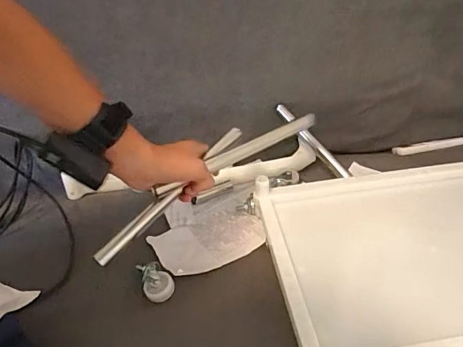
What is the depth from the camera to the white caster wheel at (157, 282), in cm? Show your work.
Edges: (151, 261), (163, 302)
Actual size parallel to the image plane ≈ 5.8 cm
Apparent size = √((163 - 151)² + (302 - 261)²) = 43 px
Focal length ≈ 420 px
Depth = focal length × actual size / apparent size = 420 × 5.8 / 43 = 56.7 cm
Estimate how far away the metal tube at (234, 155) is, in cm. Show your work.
Edges: (154, 191), (314, 118)
Actual size parallel to the image plane ≈ 24.1 cm
Apparent size = √((314 - 154)² + (191 - 118)²) = 176 px
Depth = focal length × actual size / apparent size = 420 × 24.1 / 176 = 57.5 cm
